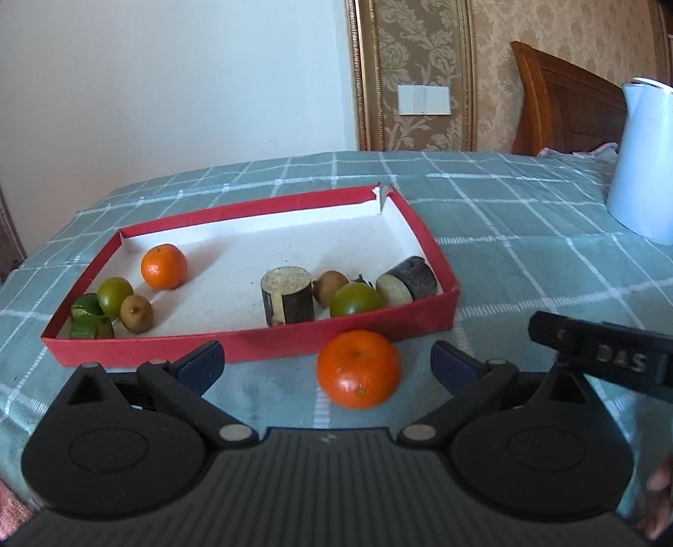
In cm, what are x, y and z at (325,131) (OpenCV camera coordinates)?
(-0.9, -38.9, 84.9)

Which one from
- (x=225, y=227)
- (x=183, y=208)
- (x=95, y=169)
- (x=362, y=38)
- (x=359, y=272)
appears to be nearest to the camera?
(x=359, y=272)

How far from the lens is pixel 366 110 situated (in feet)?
2.472

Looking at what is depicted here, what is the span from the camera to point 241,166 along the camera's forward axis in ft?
1.985

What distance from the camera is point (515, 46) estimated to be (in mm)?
749

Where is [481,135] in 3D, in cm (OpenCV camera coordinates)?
(52.9, -45.4, 92.6)

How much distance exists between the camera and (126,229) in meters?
0.312

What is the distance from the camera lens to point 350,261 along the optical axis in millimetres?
277

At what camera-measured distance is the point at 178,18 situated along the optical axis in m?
0.571

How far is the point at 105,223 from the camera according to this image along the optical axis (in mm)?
437

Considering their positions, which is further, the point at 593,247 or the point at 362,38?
the point at 362,38

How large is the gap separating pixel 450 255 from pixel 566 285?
4.56 inches

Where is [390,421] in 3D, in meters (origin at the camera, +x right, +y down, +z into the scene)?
(0.032, 0.081, 0.148)

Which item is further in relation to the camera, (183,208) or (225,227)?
(183,208)

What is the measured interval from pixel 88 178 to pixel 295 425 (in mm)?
966

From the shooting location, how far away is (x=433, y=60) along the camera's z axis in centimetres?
72.0

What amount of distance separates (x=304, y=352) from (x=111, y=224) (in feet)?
1.452

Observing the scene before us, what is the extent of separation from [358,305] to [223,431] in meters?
0.132

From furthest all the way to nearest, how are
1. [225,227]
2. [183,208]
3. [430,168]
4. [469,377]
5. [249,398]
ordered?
[430,168], [183,208], [225,227], [249,398], [469,377]

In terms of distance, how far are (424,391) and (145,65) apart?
0.945m

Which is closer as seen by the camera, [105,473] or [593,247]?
[105,473]

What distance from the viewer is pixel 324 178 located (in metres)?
0.479

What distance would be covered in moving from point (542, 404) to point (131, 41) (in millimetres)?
1019
